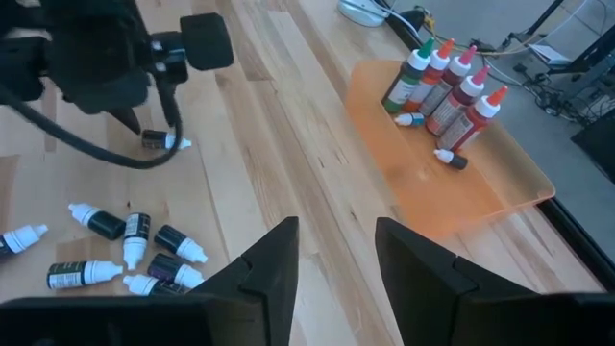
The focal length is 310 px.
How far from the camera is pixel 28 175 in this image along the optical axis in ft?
0.93

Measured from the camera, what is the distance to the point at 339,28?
0.60 meters

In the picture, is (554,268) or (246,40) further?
(246,40)

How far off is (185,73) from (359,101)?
9.07 inches

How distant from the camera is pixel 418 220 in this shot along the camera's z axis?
0.36m

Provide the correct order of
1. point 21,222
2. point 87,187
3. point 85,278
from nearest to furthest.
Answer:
point 85,278 → point 21,222 → point 87,187

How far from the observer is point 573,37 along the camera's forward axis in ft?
9.20

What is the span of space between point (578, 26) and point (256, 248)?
3870 millimetres

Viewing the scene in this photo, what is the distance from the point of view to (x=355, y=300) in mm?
303

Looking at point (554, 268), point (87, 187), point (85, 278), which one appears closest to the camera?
point (85, 278)

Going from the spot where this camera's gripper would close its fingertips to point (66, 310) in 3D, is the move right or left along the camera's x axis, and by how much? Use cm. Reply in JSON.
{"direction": "left", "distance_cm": 3.8}

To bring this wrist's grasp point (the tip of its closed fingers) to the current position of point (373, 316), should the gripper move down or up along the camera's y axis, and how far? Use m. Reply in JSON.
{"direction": "down", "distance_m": 0.117}

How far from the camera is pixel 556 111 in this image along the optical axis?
245.7 cm

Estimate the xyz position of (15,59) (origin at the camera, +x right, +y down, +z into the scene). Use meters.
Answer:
(-0.215, -0.086, 0.229)

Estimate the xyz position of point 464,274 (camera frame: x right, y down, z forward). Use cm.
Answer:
(3.3, 2.1, 6.5)

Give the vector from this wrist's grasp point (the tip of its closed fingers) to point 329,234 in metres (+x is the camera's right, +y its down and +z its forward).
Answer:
(0.012, 0.046, 0.227)

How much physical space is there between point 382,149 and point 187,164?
0.23 meters

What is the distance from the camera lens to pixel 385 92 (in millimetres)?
480

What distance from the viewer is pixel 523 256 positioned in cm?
39.8

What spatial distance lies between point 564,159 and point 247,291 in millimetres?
2707

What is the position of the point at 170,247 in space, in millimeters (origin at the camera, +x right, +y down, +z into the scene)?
(-119, 63, 270)

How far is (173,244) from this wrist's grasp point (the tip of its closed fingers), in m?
0.21

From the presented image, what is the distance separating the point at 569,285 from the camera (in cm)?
39.0

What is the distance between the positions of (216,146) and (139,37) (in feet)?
0.50

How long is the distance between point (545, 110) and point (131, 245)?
3.03m

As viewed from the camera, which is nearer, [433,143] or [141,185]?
[141,185]

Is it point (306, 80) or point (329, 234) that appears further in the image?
point (306, 80)
